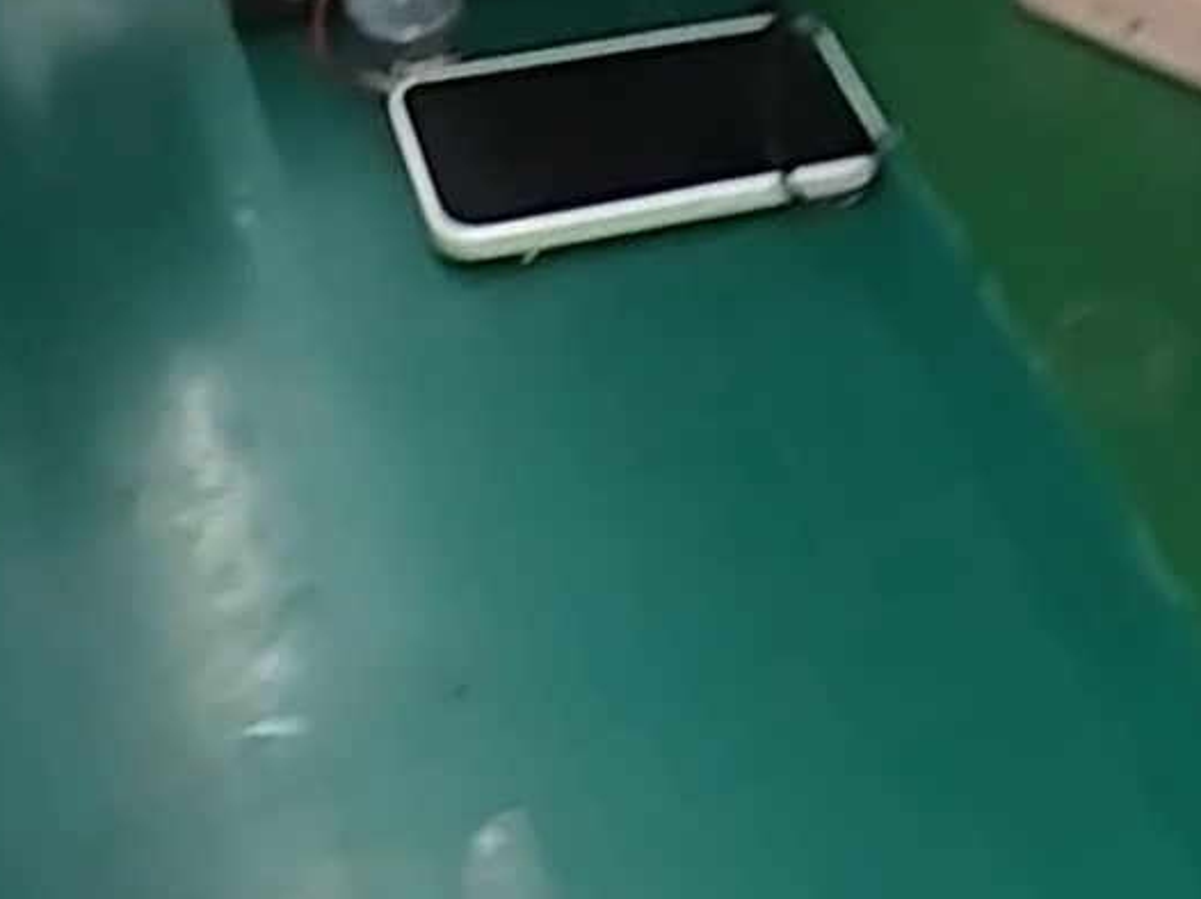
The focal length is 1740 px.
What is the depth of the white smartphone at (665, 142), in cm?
56.0
